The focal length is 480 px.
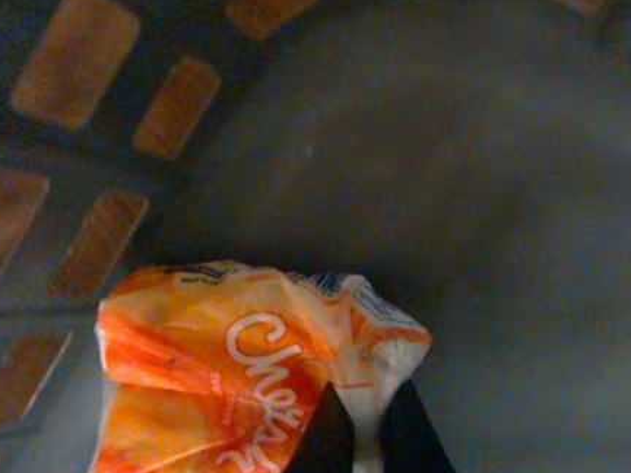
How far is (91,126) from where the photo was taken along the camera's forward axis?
9.5 centimetres

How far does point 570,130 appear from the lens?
0.088 metres

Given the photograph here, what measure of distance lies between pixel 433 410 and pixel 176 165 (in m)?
0.078

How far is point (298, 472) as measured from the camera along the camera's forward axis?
0.206 ft

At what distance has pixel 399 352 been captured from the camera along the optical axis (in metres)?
0.082

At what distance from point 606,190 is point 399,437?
0.061 meters

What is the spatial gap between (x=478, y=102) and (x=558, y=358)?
0.055 m

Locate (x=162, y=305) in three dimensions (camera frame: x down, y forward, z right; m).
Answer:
(0.013, 0.093, -0.028)

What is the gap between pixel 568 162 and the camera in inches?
3.49

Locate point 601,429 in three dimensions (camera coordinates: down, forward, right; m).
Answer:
(0.038, 0.087, 0.056)

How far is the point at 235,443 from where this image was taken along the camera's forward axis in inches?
3.54

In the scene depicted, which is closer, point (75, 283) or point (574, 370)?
point (574, 370)

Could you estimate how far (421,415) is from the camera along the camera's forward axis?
3.02 inches

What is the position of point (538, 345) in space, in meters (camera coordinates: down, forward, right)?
(0.022, 0.092, 0.045)

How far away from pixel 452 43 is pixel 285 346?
2.71 inches

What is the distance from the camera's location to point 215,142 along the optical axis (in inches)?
4.41

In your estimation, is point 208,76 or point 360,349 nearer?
point 360,349

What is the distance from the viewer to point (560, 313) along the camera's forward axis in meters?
0.090

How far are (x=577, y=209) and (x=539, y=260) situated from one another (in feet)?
0.041
